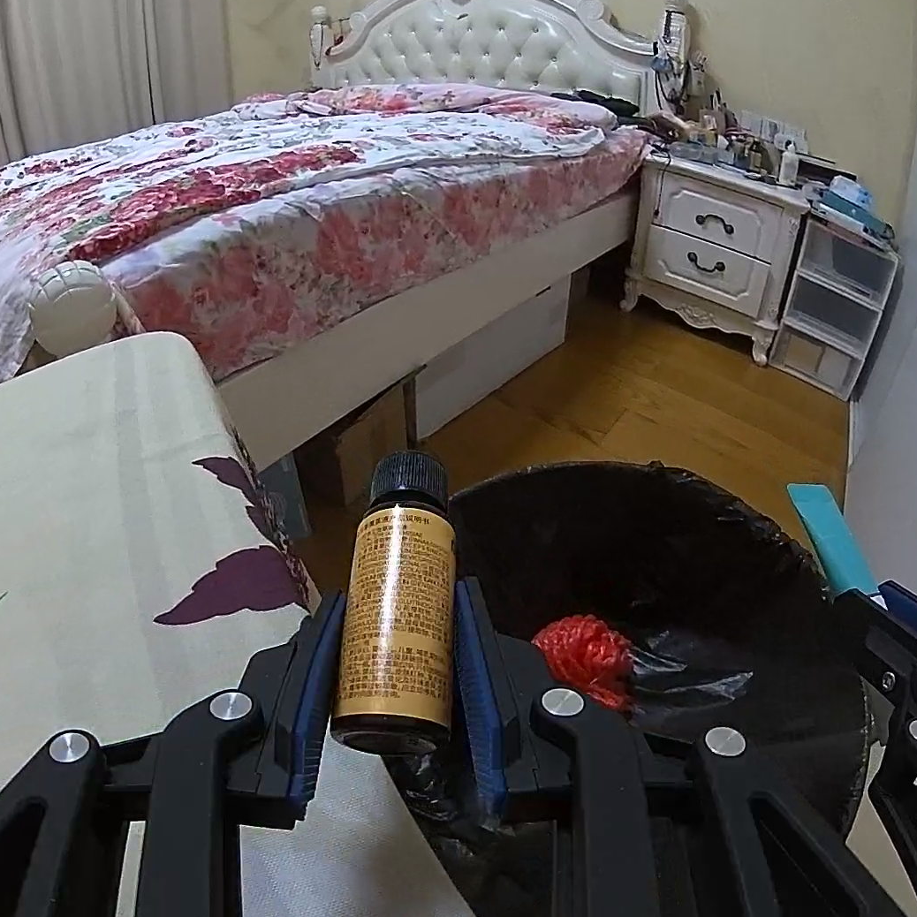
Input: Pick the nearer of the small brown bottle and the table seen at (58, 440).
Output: That would be the small brown bottle.
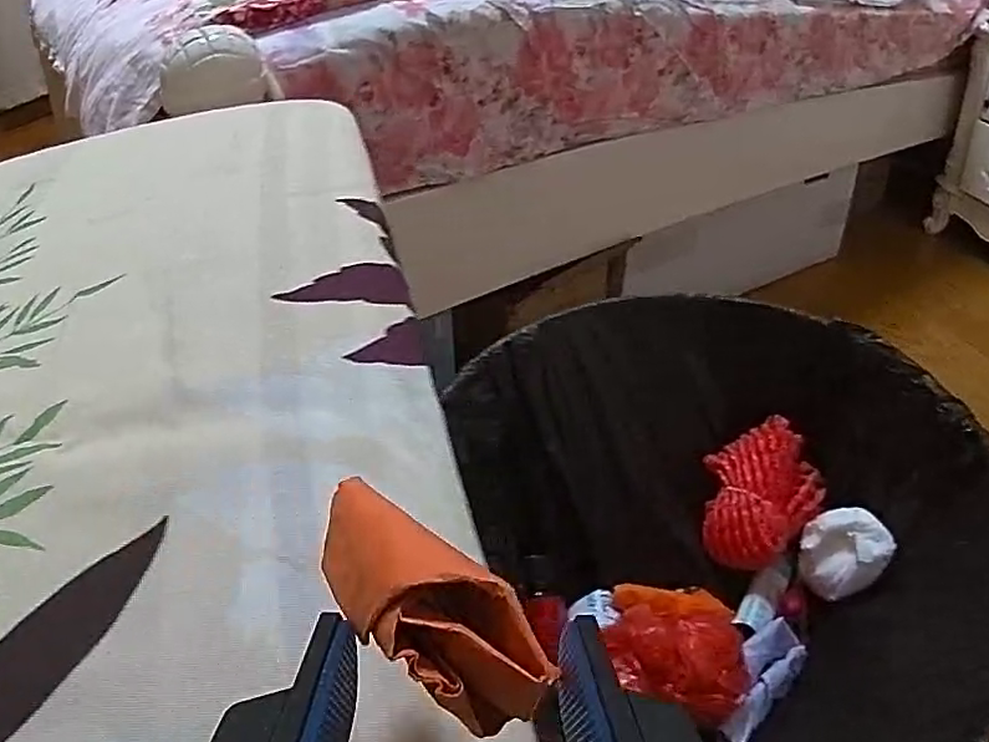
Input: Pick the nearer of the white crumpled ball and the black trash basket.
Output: That would be the black trash basket.
